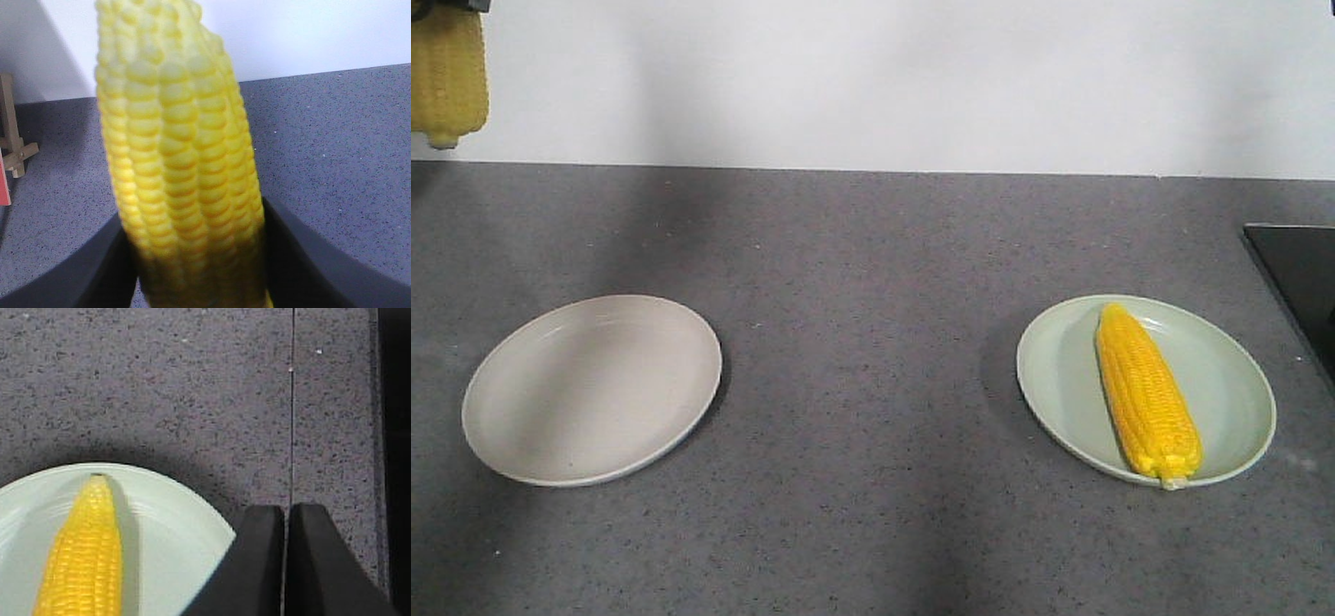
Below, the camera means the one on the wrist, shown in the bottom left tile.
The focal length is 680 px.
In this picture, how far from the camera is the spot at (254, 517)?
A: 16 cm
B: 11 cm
B
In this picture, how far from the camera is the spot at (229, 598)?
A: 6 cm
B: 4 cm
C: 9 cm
C
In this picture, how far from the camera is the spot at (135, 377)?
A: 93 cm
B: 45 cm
B
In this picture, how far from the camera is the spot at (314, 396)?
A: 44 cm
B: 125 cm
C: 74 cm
A
